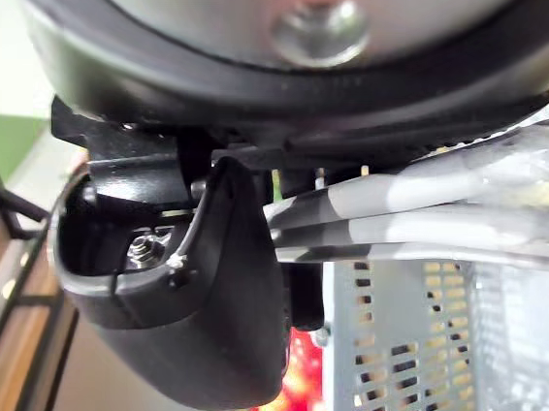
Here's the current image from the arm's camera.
distance camera pixel (x=52, y=117)
Roughly is fine.

approx. 0.07 m

distance camera pixel (x=201, y=189)
Roughly is fine.

approx. 0.06 m

distance camera pixel (x=245, y=360)
Roughly is fine.

approx. 0.07 m

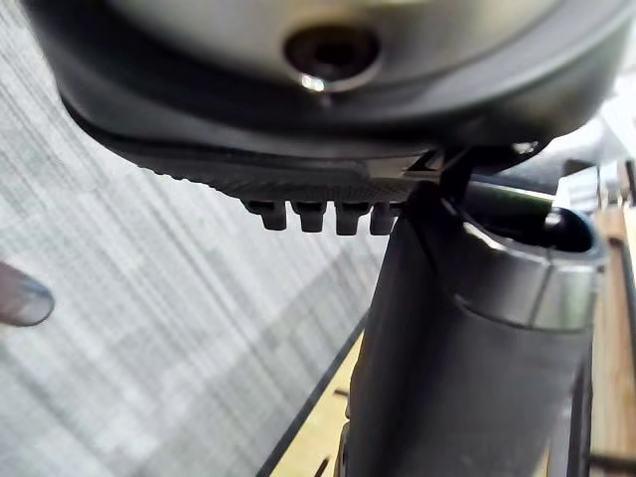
distance camera pixel (x=120, y=362)
Roughly is fine.

approx. 0.56 m

distance camera pixel (x=565, y=77)
Roughly is fine.

approx. 0.04 m

distance camera pixel (x=204, y=370)
Roughly is fine.

approx. 0.68 m

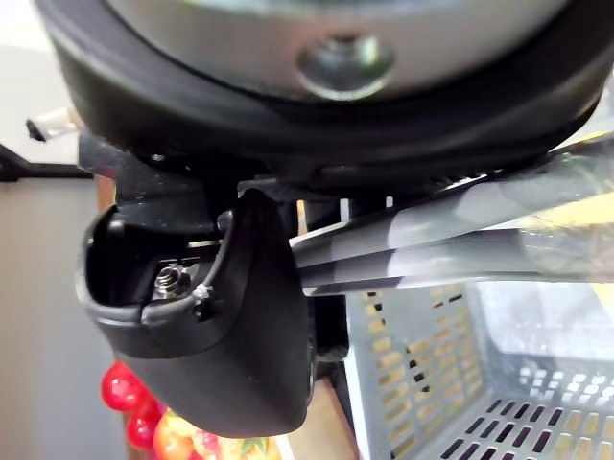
distance camera pixel (x=398, y=257)
Roughly is fine.

approx. 0.08 m

distance camera pixel (x=195, y=211)
Roughly is fine.

approx. 0.06 m

distance camera pixel (x=386, y=213)
Roughly is fine.

approx. 0.07 m

